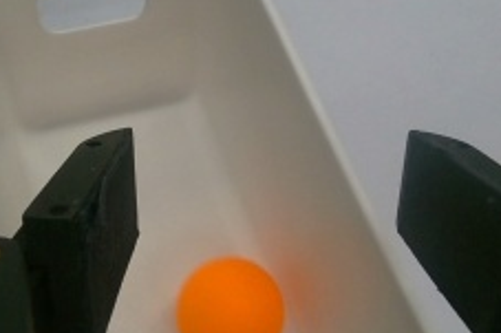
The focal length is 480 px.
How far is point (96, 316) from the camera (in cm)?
7.4
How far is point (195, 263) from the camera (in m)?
0.216
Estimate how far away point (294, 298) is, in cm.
20.1
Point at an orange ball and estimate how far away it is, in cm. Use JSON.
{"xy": [230, 314], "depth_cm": 18.7}
